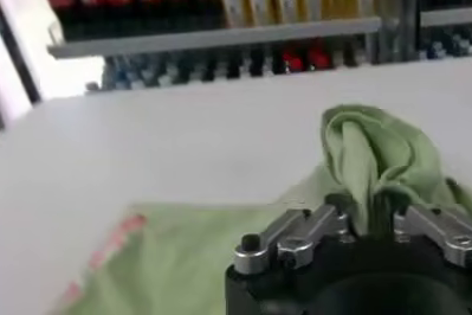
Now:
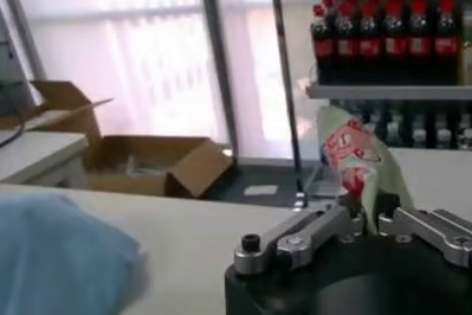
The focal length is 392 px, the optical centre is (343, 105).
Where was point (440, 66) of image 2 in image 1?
[201, 10]
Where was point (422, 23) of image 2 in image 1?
out of view
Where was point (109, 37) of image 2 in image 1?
out of view
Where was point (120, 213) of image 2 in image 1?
out of view
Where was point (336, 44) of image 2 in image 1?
out of view
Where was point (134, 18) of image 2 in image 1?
out of view
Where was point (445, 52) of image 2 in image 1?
out of view
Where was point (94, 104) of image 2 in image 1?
out of view
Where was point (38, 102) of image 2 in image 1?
out of view
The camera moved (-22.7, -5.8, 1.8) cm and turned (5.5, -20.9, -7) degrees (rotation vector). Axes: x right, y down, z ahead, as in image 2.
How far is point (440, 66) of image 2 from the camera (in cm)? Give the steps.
In image 1: (201, 10)
Lens distortion: small
Without the rotation = (201, 10) rotated by (-5.5, 20.9, 7) degrees = (360, 47)
Disparity in x = 360 - 440 = -80 px
Pixels from centre = 360 - 343 = 17 px
Depth = (focal length × move right - pixels from centre × move ahead) / disparity = (392 × (-22.7) - 17 × 1.8) / (-80) = (-8898.4 - 30.6) / (-80) = -8929 / (-80) = 111.6 cm
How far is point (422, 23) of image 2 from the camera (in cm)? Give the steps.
In image 1: out of view, so can't triangulate
Estimated depth ≈ 108.6 cm
